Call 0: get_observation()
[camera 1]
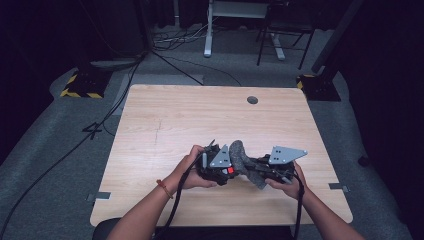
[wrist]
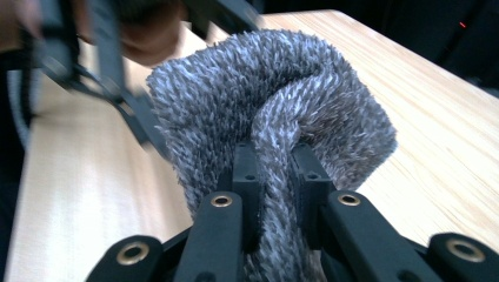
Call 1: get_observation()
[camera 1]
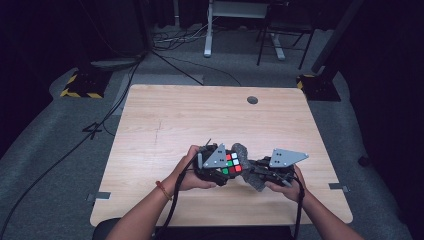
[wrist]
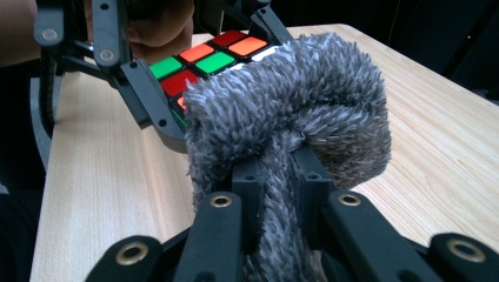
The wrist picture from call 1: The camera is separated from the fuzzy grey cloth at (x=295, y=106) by 82 millimetres.
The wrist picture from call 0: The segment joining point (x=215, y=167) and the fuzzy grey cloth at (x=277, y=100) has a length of 32 millimetres.
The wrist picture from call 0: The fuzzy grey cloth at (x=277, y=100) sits 90 millimetres from the camera.
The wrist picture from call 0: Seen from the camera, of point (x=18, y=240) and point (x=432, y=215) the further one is point (x=432, y=215).
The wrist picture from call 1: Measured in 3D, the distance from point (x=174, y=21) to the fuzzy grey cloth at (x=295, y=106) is 116 millimetres.
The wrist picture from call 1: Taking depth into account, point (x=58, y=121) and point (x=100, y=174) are 102 millimetres apart.
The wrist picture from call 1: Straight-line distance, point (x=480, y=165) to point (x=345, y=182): 295 millimetres.
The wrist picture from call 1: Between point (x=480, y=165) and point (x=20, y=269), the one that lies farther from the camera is point (x=480, y=165).
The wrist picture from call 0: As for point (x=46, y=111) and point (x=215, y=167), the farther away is point (x=46, y=111).
